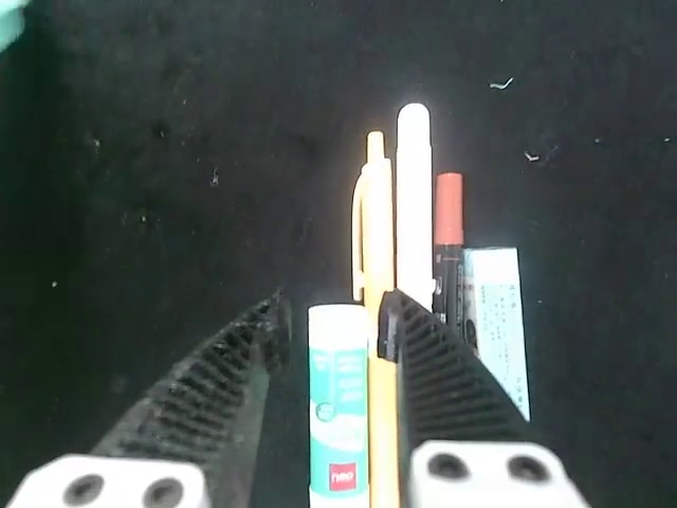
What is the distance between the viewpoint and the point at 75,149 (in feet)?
0.565

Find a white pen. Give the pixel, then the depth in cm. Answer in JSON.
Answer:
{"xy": [414, 202], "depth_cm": 17.2}

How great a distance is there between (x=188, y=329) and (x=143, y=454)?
0.096 meters

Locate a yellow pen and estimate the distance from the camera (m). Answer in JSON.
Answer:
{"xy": [371, 265], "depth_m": 0.173}

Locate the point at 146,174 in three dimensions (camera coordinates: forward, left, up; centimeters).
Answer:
(17.4, 6.7, 2.6)

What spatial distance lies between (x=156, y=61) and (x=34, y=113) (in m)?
0.047

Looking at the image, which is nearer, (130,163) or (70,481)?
(70,481)

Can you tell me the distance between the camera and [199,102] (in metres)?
0.176

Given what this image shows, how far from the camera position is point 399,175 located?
0.175 m

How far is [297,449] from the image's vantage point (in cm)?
17.4

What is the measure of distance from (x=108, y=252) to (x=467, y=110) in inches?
5.62

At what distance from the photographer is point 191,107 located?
0.176m

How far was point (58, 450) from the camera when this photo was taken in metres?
0.168

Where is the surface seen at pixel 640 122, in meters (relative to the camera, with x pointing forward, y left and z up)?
(0.190, -0.121, 0.049)

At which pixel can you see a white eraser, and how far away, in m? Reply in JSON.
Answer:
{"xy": [494, 319], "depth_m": 0.170}

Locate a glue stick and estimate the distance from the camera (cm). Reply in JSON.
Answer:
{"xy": [339, 413], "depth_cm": 15.6}

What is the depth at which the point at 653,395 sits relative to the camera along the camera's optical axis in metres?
0.185

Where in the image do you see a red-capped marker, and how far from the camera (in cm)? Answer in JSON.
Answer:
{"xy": [447, 245], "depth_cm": 17.4}

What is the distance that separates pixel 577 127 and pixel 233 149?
133 mm

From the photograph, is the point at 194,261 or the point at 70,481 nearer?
the point at 70,481

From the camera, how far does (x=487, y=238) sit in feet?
0.601
